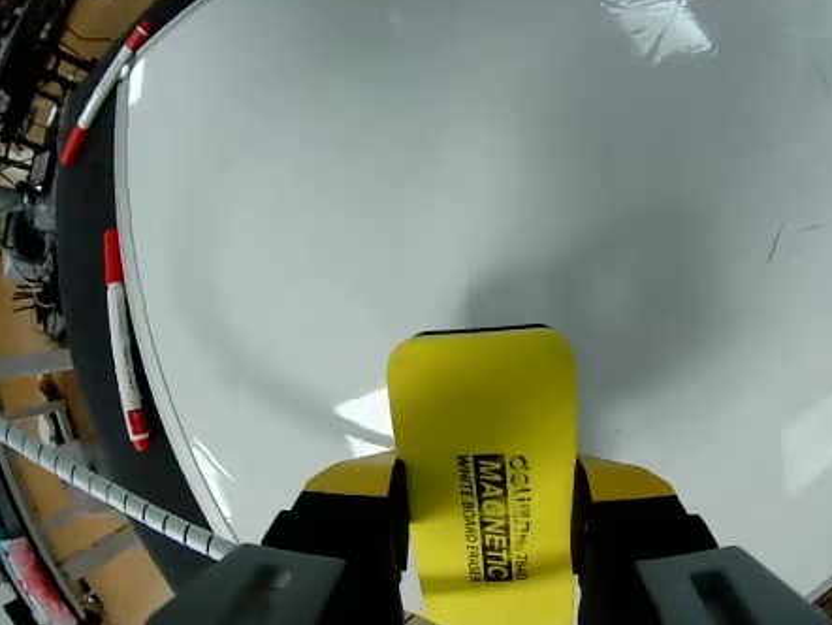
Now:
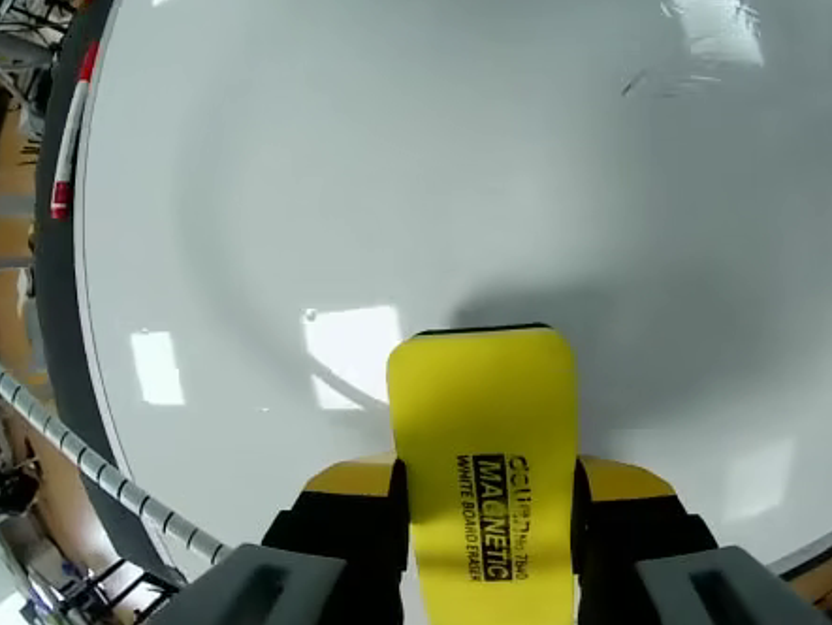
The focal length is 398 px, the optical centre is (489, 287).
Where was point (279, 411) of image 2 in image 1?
hidden
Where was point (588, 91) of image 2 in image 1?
[748, 271]
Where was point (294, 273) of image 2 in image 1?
hidden
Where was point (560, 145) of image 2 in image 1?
[739, 327]
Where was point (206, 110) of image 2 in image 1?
[361, 346]
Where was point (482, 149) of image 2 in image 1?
[689, 348]
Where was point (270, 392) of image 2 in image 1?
hidden
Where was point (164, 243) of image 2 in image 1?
hidden
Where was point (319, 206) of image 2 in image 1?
hidden
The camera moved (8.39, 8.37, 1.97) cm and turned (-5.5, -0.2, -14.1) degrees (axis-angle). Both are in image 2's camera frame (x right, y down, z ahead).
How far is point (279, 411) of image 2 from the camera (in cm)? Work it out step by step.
Match in image 1: hidden, so can't triangulate
Depth by eye ≈ 15.2 cm
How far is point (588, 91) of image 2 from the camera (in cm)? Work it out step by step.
Match in image 1: (748, 271)
Lens distortion: too large to triangulate
Depth by eye ≈ 13.8 cm
